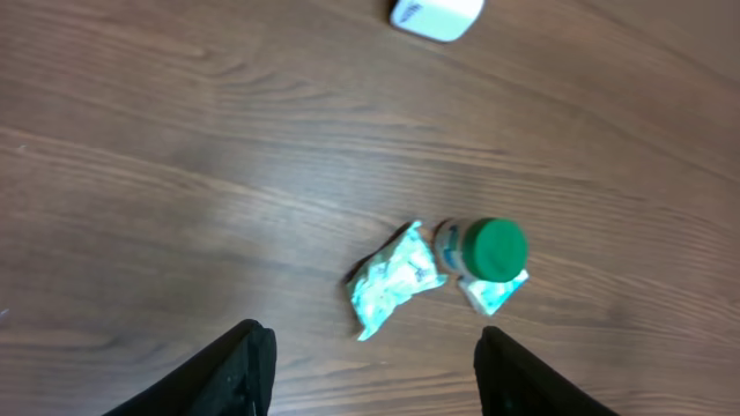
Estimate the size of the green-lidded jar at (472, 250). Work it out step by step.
Real size ≈ 9.7 cm
Opposite edges: (435, 250), (527, 250)
Size in pixels = 527 − 435 = 92 px
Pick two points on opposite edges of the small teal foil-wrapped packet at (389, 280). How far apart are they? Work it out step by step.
Real size ≈ 10.7 cm
Opposite edges: (353, 307), (430, 251)
Size in pixels = √((430 − 353)² + (307 − 251)²) = 95 px
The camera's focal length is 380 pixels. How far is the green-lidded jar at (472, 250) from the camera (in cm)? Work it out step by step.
Depth = focal length × real size ÷ size in pixels = 380 × 9.7 ÷ 92 = 40.1 cm
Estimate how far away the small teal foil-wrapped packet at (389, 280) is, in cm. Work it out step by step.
Depth = focal length × real size ÷ size in pixels = 380 × 10.7 ÷ 95 = 42.8 cm
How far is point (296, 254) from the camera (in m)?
0.39
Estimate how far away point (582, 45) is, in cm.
54.2
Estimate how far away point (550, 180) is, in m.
0.51
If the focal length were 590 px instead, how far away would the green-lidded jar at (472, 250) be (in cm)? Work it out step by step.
Depth = focal length × real size ÷ size in pixels = 590 × 9.7 ÷ 92 = 62.2 cm
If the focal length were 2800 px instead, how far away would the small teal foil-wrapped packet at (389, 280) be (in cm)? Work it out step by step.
Depth = focal length × real size ÷ size in pixels = 2800 × 10.7 ÷ 95 = 315.4 cm
